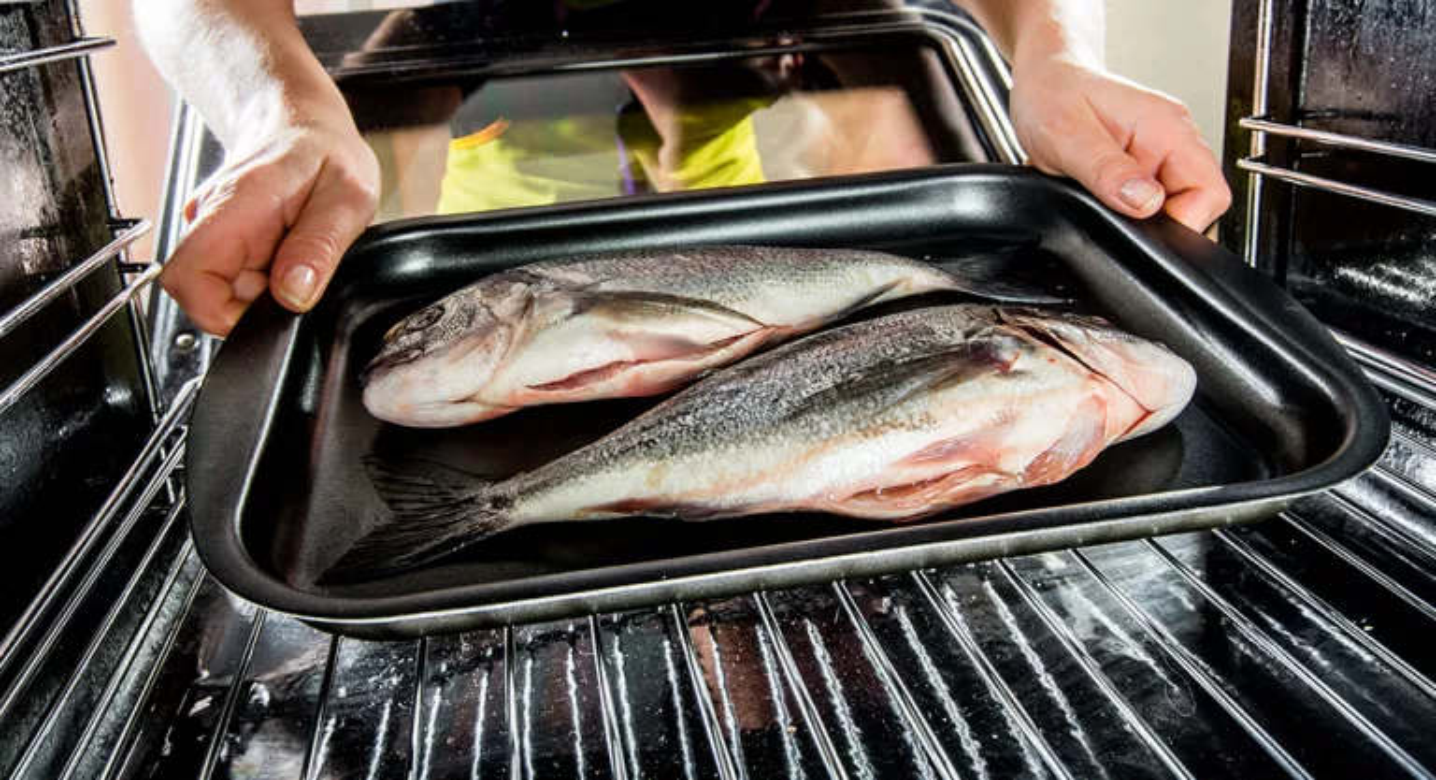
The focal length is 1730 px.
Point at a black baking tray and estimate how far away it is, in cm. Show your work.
Location: (578, 567)
Endpoints: (186, 474), (1345, 361)
Apparent size = sqrt((1345 - 186)^2 + (474 - 361)^2) = 1164 px
Actual size: about 40.0 cm
Distance from the camera = focal length * actual size / apparent size = 1730 * 40.0 / 1164 = 59.5 cm
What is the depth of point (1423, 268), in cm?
67.2
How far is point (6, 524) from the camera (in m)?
0.563
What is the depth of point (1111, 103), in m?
0.736
